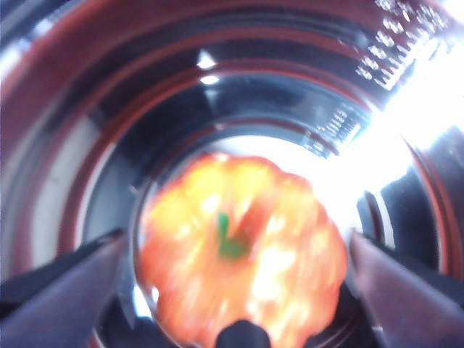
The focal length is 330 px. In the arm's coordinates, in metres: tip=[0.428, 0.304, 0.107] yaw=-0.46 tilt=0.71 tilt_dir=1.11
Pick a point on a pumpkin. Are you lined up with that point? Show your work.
Pumpkin: pixel (243, 250)
Going straight down, the gripper lands at: (237, 236)
Offset right in the image ~ 0.002 m
Offset up in the image ~ -0.008 m
Image right, in the arm's axes = (cos(yaw), sin(yaw)) = (cos(-0.46), sin(-0.46)) = (0.896, -0.444)
Image up, in the arm's axes = (-sin(yaw), cos(yaw)) = (0.444, 0.896)
Move = offset right * image right + offset up * image up = 0.002 * (0.896, -0.444) + (-0.008) * (0.444, 0.896) = (-0.002, -0.008) m
Target = tip + move = (0.428, 0.304) + (-0.002, -0.008) = (0.426, 0.296) m
Distance to move = sqrt((-0.002)**2 + (-0.008)**2) = 0.008 m
Lined up (within 0.02 m)? 0.008 < 0.02, so yes
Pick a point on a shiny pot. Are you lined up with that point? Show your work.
Shiny pot: pixel (88, 109)
Going straight down, the gripper lands at: (237, 236)
Offset right in the image ~ -0.078 m
Offset up in the image ~ 0.067 m
Image right, in the arm's axes = (cos(yaw), sin(yaw)) = (cos(-0.46), sin(-0.46)) = (0.896, -0.444)
Image up, in the arm's axes = (-sin(yaw), cos(yaw)) = (0.444, 0.896)
Move = offset right * image right + offset up * image up = -0.078 * (0.896, -0.444) + 0.067 * (0.444, 0.896) = (-0.040, 0.095) m
Target = tip + move = (0.428, 0.304) + (-0.040, 0.095) = (0.388, 0.399) m
Distance to move = sqrt((-0.040)**2 + 0.095**2) = 0.103 m
Lined up (within 0.02 m)? 0.103 >= 0.02, so no
